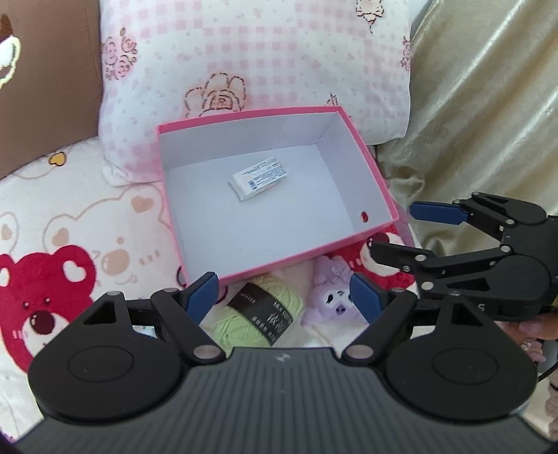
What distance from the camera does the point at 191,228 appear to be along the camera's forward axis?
0.364 metres

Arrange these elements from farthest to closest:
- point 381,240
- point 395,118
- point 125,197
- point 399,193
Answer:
1. point 399,193
2. point 395,118
3. point 381,240
4. point 125,197

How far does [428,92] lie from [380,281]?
0.574m

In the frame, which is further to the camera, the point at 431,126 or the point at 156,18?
the point at 431,126

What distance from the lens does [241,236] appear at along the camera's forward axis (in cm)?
38.1

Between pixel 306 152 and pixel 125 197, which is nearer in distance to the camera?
pixel 125 197

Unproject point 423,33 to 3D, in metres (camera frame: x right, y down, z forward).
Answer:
(0.419, -0.539, 0.542)

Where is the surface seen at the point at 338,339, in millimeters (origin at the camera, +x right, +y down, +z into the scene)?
(83, 184, 347)

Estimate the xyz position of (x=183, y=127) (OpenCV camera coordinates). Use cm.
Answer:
(-13.0, -11.5, 31.2)

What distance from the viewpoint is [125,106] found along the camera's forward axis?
0.987 feet

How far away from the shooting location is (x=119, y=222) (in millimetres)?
338

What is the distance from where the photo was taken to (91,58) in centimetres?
25.2

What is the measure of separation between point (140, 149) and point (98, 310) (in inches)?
12.66

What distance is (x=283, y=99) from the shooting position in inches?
15.72

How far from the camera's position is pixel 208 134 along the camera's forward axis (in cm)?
34.7

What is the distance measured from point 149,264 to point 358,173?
34.4 centimetres

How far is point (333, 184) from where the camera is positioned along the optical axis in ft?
1.517

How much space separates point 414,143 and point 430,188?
15.7cm

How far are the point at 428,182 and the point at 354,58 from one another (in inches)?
20.24

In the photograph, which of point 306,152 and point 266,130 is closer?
point 266,130

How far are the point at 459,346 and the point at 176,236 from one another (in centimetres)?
26.8

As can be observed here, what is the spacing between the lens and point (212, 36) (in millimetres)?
298

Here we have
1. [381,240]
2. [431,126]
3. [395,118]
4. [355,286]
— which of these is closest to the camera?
[355,286]
